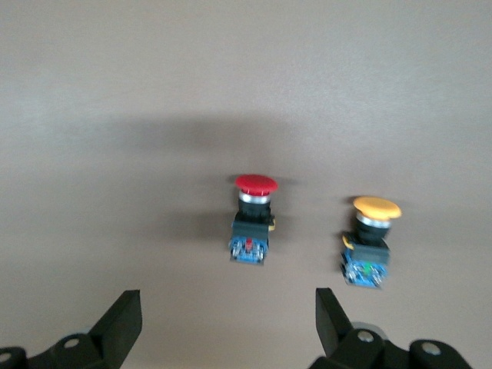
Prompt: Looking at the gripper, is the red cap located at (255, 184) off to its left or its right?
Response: It's right for the red cap located at (255, 184).

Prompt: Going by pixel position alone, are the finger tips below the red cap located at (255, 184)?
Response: Yes.

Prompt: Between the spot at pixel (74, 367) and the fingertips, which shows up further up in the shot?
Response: The fingertips are further up in the shot.

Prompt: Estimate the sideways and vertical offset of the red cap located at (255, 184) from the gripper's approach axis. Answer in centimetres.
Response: It's 1.9 centimetres to the right and 4.9 centimetres up.

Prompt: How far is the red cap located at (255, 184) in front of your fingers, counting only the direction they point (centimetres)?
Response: Roughly 10.2 centimetres ahead of the tips.

